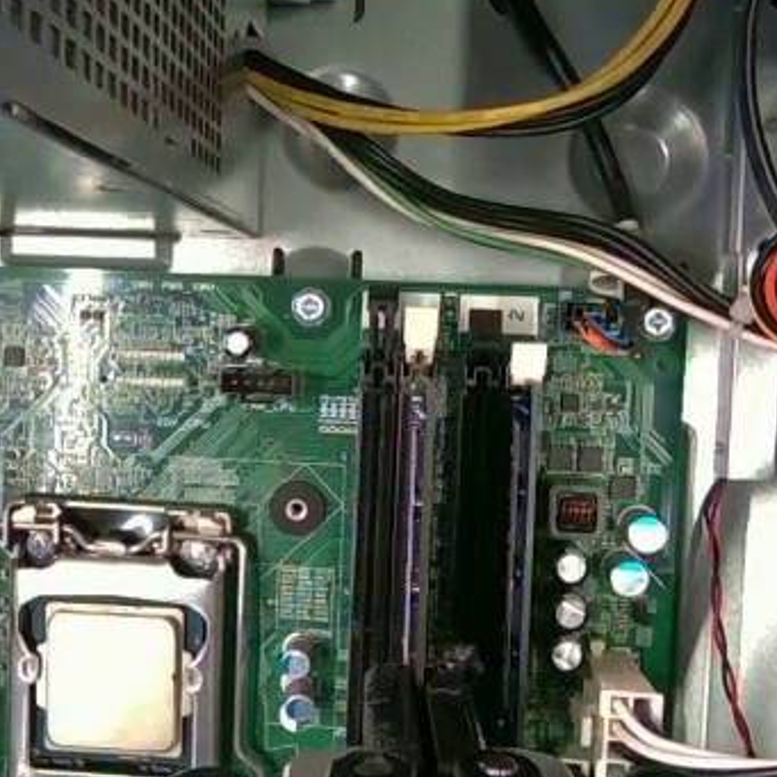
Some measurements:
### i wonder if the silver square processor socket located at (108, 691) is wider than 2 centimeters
yes

